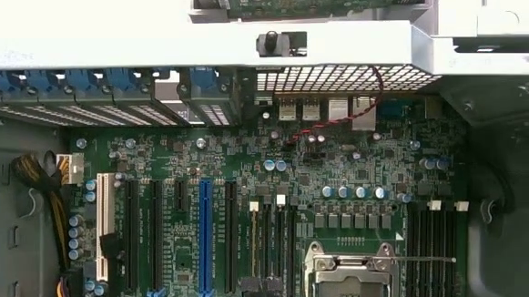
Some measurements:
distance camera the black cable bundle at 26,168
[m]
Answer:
Around 0.230 m.
